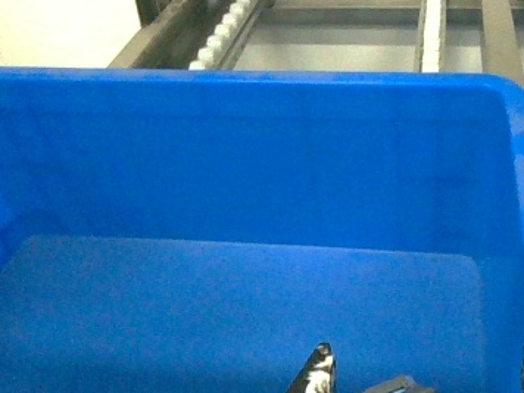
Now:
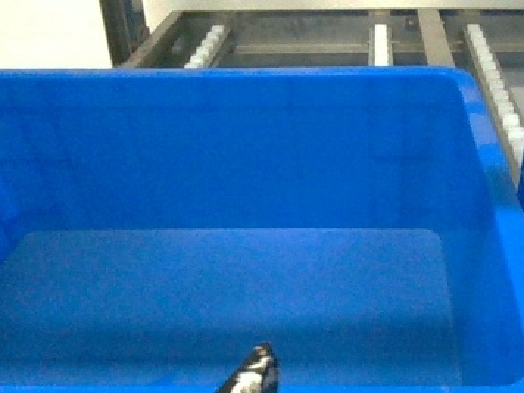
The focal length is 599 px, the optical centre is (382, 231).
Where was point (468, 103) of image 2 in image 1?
[515, 134]
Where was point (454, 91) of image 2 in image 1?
[499, 109]
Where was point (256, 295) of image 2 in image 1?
[263, 331]
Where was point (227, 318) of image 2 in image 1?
[228, 359]
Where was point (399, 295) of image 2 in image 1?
[425, 342]
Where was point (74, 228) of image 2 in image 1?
[75, 234]
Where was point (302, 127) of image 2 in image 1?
[318, 141]
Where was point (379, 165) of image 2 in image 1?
[409, 186]
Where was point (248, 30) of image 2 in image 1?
out of view
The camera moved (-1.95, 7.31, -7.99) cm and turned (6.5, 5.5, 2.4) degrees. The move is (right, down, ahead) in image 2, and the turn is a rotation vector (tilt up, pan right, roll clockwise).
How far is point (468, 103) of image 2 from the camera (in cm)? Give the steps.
Match in image 1: (515, 134)
Lens distortion: small
Corrected for the turn = (515, 134) rotated by (-6.5, -5.5, -2.4) degrees = (452, 200)
Parallax in y = 200 - 103 = 97 px
Pixels from centre = 200 - 231 = -31 px
Depth = (focal length × move down - pixels from centre × move ahead) / parallax = (599 × 7.31 - (-31) × (-7.99)) / 97 = (4378.69 - 247.69) / 97 = 4131 / 97 = 42.6 cm
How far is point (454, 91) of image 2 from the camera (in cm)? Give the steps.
Match in image 1: (499, 109)
Lens distortion: small
Corrected for the turn = (499, 109) rotated by (-6.5, -5.5, -2.4) degrees = (435, 176)
Parallax in y = 176 - 91 = 85 px
Pixels from centre = 176 - 231 = -55 px
Depth = (focal length × move down - pixels from centre × move ahead) / parallax = (599 × 7.31 - (-55) × (-7.99)) / 85 = (4378.69 - 439.45) / 85 = 3939.24 / 85 = 46.3 cm
